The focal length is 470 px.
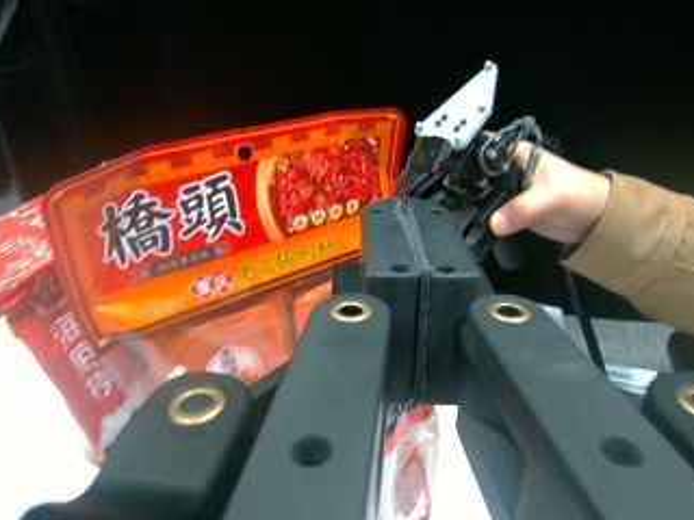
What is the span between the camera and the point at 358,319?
78 millimetres

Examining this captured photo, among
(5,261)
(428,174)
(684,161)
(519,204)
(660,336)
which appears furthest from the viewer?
(660,336)

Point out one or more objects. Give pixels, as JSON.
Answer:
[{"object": "red packet", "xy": [404, 464]}]

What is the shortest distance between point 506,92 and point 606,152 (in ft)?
0.798

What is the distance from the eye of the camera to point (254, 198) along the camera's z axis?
24.4 centimetres

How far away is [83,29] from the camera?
1.248m

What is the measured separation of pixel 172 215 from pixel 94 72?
52.10 inches

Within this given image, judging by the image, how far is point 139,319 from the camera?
0.229 m

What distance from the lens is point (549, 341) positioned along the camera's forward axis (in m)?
0.070

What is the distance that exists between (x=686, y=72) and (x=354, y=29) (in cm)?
65.7

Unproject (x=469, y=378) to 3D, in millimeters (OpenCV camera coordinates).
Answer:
(21, 21, 81)

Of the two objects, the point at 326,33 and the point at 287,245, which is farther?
the point at 326,33

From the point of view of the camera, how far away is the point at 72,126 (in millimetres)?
1319

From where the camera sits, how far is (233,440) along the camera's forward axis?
5.5cm

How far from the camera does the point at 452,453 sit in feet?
1.136

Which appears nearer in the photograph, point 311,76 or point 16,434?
point 16,434

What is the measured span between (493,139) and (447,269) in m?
0.294

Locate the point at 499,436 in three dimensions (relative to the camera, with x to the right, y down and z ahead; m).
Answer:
(0.024, 0.027, 0.072)
